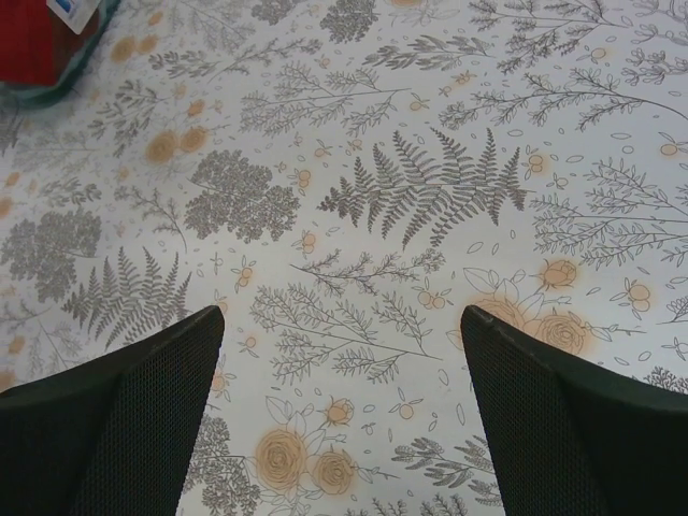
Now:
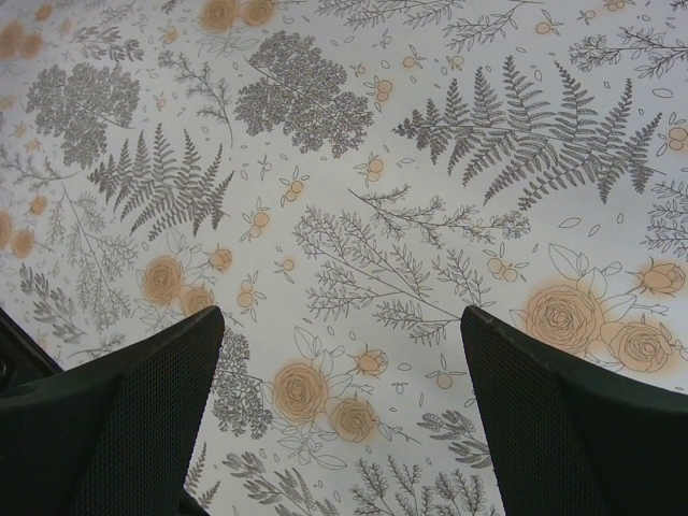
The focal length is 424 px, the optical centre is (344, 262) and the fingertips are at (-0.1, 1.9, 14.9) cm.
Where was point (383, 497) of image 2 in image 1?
out of view
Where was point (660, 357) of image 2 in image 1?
[577, 340]
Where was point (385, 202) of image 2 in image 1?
[322, 267]
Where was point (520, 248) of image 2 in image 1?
[441, 278]
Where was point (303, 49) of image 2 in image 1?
[234, 161]
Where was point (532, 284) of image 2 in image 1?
[458, 305]
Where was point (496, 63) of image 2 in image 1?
[386, 139]
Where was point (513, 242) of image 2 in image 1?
[434, 274]
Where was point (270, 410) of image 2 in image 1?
[256, 484]
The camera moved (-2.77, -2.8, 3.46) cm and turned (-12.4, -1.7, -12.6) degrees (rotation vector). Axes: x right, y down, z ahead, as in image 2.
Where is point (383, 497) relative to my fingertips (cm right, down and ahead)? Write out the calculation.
Match in image 1: out of view, so can't triangulate
Estimated depth ≈ 25.8 cm
Right of the camera = (x − centre x) × depth / focal length = (383 − 344) × 25.8 / 424 = 2.4 cm
Down from the camera = (y − centre y) × depth / focal length = (497 − 262) × 25.8 / 424 = 14.3 cm
From the fingertips = (right, down, depth) − fingertips = (2.4, 14.3, 25.8) − (-0.1, 1.9, 14.9) = (2.5, 12.4, 10.9) cm
Would closing now pinch that exact spot? no
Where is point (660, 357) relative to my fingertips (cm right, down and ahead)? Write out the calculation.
Match in image 1: (577, 340)
Lens distortion: small
With the camera's turn undone = (577, 340) rotated by (12.4, 1.7, 12.6) degrees = (574, 298)
Disparity in x = 574 − 660 = -86 px
Pixels from centre = 574 − 344 = 230 px
Depth = (focal length × move right − pixels from centre × move ahead) / disparity = (424 × (-2.77) − 230 × 3.46) / (-86) = (-1174.48 − 795.8) / (-86) = -1970.28 / (-86) = 22.9 cm
Right of the camera ≈ 17.4 cm
Down from the camera ≈ 5.2 cm
From the fingertips = (right, down, depth) − fingertips = (17.4, 5.2, 22.9) − (-0.1, 1.9, 14.9) = (17.5, 3.3, 8.0) cm
Would closing now pinch that exact spot? no
